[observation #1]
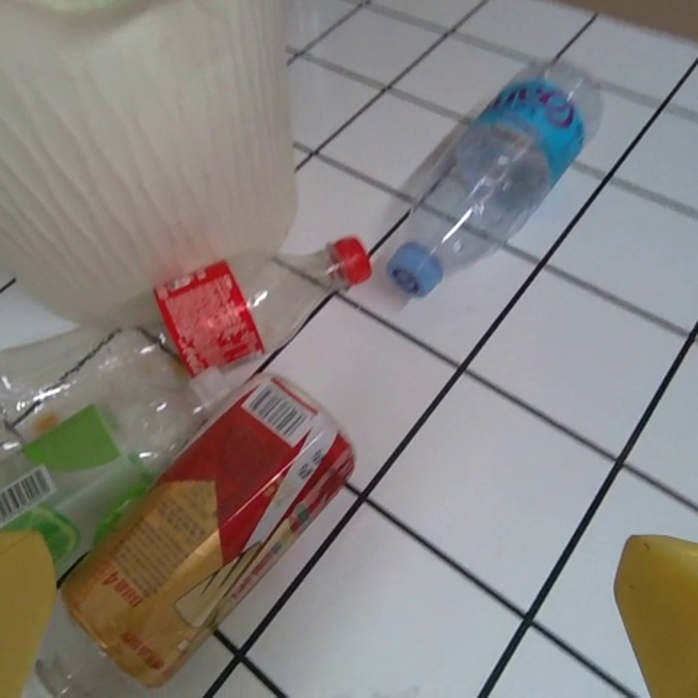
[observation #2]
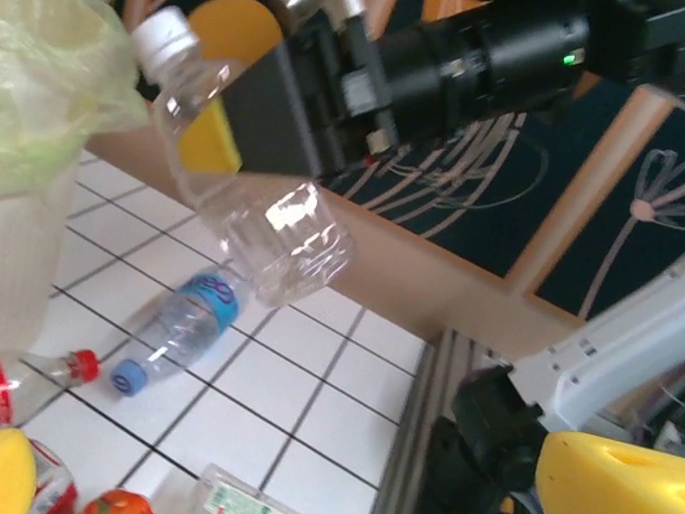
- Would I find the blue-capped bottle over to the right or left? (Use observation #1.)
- right
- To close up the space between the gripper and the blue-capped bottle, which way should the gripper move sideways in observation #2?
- left
